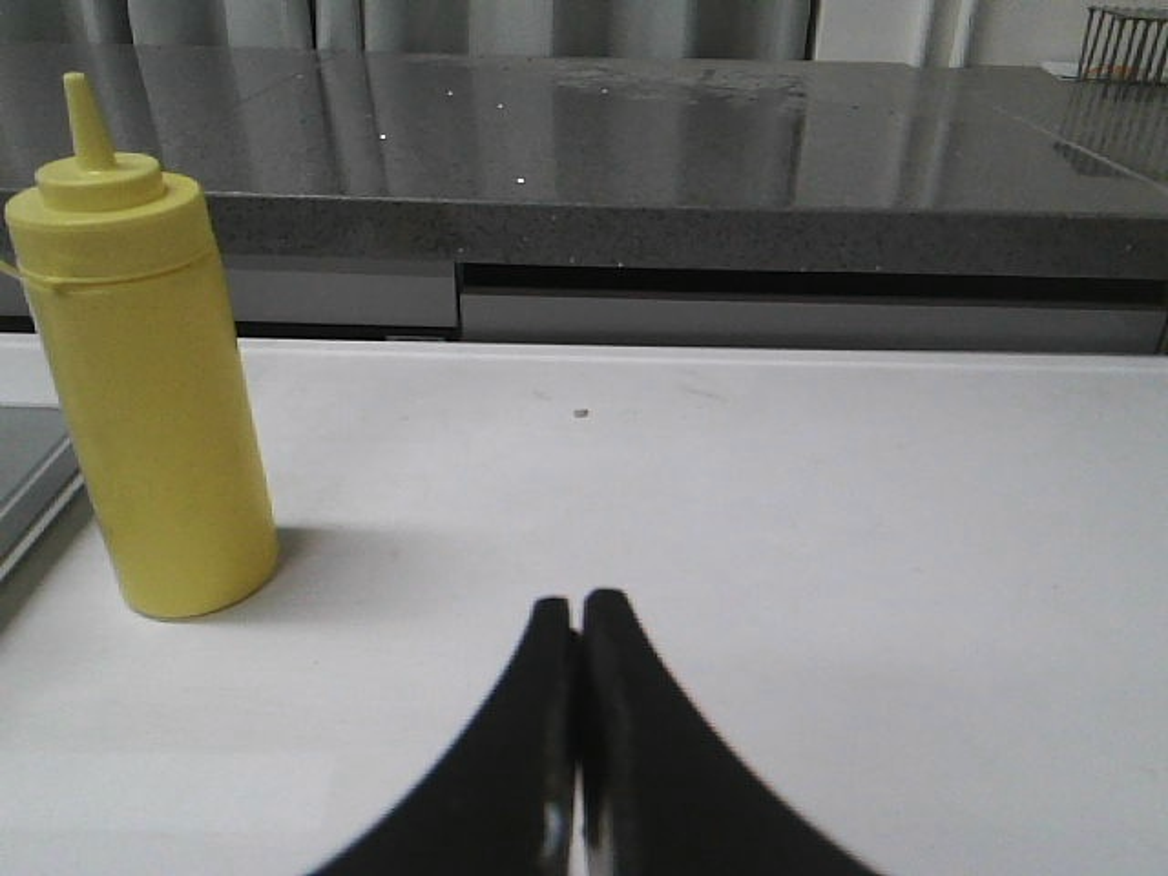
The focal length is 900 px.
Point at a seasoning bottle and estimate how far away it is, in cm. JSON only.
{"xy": [148, 365], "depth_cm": 30.4}
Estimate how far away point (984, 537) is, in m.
0.410
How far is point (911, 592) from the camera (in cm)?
37.7
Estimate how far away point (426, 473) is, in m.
0.452
